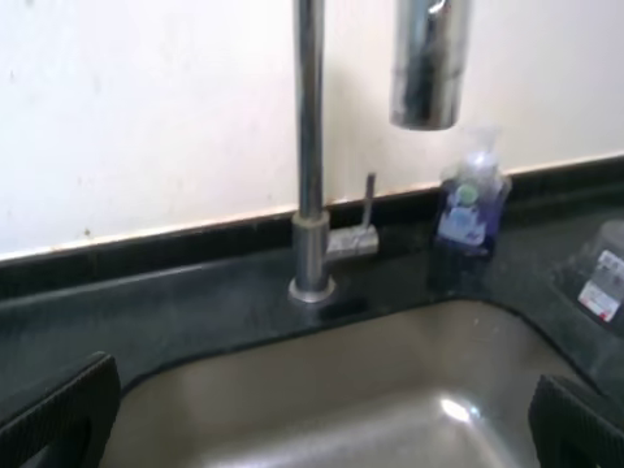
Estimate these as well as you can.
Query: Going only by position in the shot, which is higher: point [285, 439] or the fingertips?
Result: the fingertips
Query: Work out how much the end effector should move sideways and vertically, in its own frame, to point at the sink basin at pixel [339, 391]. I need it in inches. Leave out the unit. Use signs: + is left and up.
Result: (-0.5, -12.4)
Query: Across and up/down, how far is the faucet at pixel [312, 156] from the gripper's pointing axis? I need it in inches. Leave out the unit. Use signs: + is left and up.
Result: (0.7, -1.6)
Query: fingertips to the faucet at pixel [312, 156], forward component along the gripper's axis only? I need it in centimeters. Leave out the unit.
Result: 30.0
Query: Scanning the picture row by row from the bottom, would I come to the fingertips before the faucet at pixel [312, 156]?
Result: yes
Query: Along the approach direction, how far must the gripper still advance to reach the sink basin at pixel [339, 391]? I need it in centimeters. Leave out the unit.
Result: 28.1
